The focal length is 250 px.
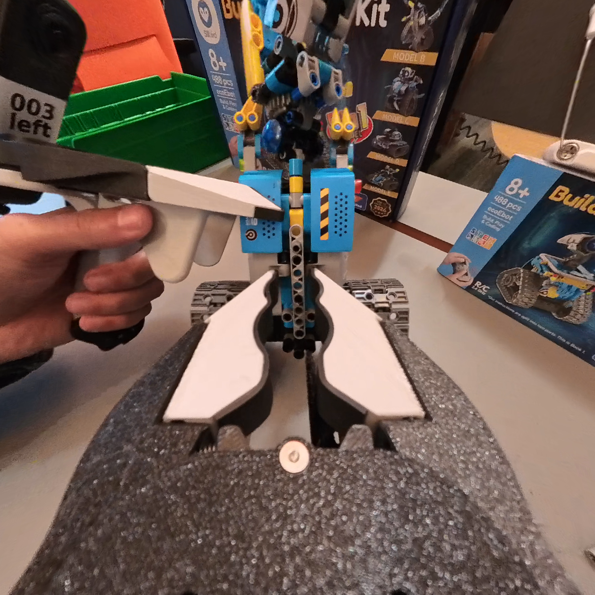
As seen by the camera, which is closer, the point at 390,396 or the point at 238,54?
the point at 390,396

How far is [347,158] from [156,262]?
132mm

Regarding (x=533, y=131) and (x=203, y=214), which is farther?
(x=533, y=131)

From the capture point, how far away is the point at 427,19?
0.649 ft

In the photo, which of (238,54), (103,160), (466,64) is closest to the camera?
(103,160)

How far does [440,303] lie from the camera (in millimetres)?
271

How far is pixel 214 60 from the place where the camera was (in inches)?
13.26

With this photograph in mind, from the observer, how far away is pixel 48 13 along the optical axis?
13.0 cm

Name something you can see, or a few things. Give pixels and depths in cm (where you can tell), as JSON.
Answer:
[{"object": "green bin", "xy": [141, 122], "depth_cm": 35.1}, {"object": "pale tabletop", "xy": [451, 370]}, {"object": "grey perforated beam", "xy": [297, 283], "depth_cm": 15.2}]

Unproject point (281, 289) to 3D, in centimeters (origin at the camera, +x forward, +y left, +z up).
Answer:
(15.5, 1.0, 0.5)

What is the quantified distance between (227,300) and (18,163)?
0.385ft

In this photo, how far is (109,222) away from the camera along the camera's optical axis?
12.5cm

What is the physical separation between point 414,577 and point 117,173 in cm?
15.9

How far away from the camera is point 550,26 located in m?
0.188

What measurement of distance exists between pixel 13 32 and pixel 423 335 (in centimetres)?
33.7

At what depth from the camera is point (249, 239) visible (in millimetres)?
143

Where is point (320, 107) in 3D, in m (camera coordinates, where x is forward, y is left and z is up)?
(0.139, -0.013, 0.106)

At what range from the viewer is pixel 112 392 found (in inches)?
8.67
